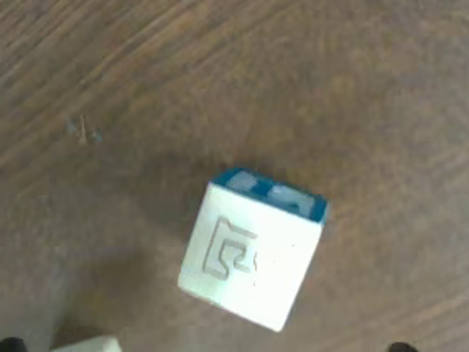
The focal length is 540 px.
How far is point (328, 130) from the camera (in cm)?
15.7
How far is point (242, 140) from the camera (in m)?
0.164
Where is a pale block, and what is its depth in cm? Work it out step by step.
Pixel: (260, 221)
Endpoints: (195, 227), (308, 267)
Apparent span = √((308 − 195)² + (267 − 227)²) = 120 px
True span ≈ 3.1 cm
Depth = focal length × true span ÷ apparent span = 540 × 3.1 ÷ 120 = 13.9 cm
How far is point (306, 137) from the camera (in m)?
0.159
